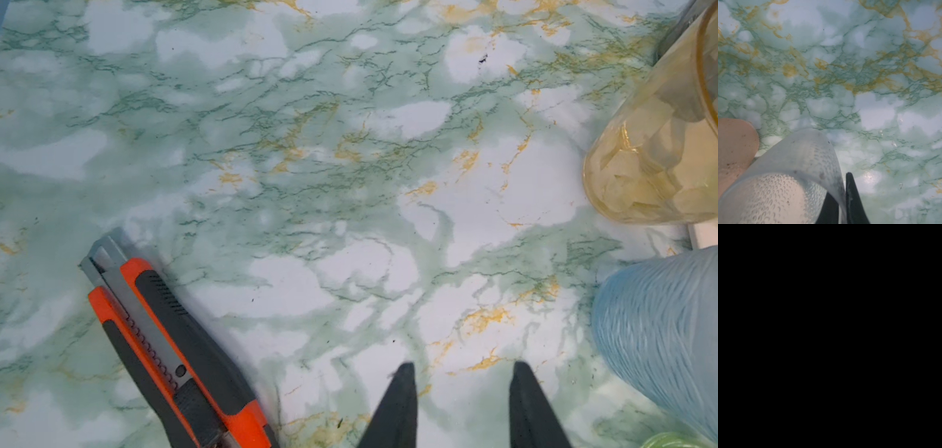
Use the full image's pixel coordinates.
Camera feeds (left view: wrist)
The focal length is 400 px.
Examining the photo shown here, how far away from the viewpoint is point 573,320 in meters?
0.232

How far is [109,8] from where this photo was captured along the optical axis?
30.6cm

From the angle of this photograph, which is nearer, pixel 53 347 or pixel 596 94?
pixel 596 94

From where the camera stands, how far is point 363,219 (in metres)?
0.260

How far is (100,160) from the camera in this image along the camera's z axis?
0.290m

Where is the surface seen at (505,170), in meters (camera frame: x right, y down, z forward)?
(0.096, -0.032, 0.249)

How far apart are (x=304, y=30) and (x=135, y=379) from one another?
0.696ft

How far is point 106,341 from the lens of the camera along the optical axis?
0.275 metres

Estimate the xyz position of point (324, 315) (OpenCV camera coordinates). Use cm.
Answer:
(-1.6, 4.8, 25.7)

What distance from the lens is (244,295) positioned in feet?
0.873

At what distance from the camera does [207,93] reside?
0.942 feet

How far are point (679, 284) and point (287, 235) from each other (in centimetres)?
21.0

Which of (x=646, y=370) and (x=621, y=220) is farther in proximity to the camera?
(x=621, y=220)

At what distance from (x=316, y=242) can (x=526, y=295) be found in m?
0.132

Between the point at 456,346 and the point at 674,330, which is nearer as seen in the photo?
the point at 674,330

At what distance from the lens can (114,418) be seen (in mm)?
268

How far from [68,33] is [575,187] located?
35.1 cm
